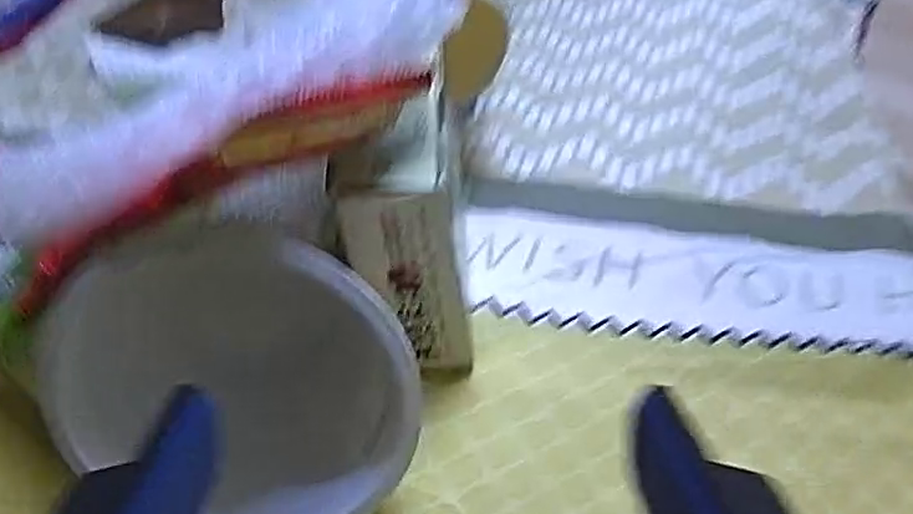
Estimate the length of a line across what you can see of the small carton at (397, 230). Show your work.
True span ≈ 3.0 cm
Edges: (341, 235), (456, 226)
Span in pixels = √((456 - 341)² + (235 - 226)²) = 115 px
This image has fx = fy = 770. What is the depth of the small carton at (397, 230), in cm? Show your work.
Distance = focal length · true span / span in pixels = 770 · 3.0 / 115 = 20.1 cm
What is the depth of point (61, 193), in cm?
18.5
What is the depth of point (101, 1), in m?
0.52
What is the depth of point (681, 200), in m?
0.29
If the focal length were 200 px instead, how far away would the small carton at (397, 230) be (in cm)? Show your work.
Distance = focal length · true span / span in pixels = 200 · 3.0 / 115 = 5.2 cm
